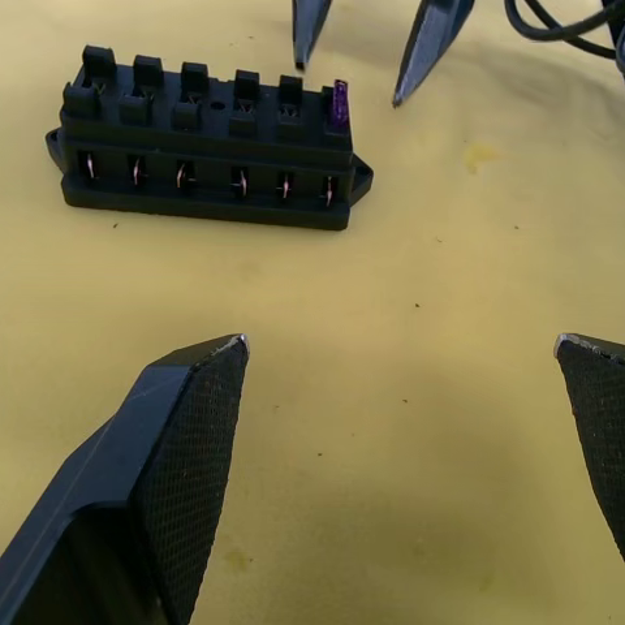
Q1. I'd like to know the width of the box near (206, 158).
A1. Around 46 millimeters.

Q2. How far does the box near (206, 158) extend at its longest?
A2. Around 85 millimeters.

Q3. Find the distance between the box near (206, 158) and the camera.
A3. Around 156 millimeters.

